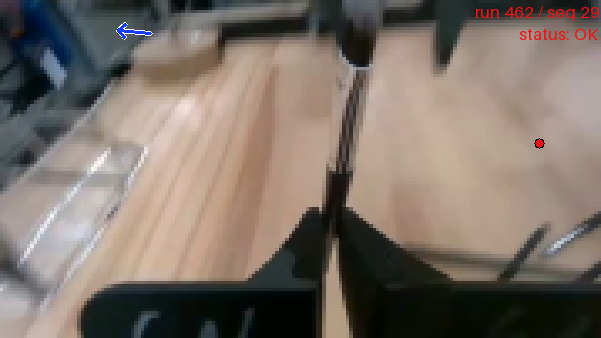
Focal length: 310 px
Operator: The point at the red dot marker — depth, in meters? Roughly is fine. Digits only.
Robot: 0.28
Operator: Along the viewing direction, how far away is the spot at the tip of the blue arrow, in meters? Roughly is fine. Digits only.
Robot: 3.15
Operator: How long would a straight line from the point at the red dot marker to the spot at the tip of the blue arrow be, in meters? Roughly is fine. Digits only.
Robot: 3.87
